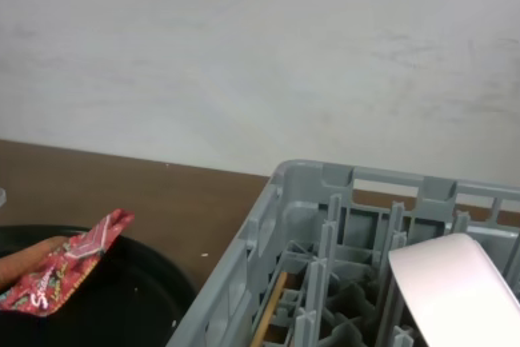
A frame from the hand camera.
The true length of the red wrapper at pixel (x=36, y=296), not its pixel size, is 12.7 centimetres.
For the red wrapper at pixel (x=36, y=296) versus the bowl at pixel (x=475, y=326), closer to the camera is the bowl.
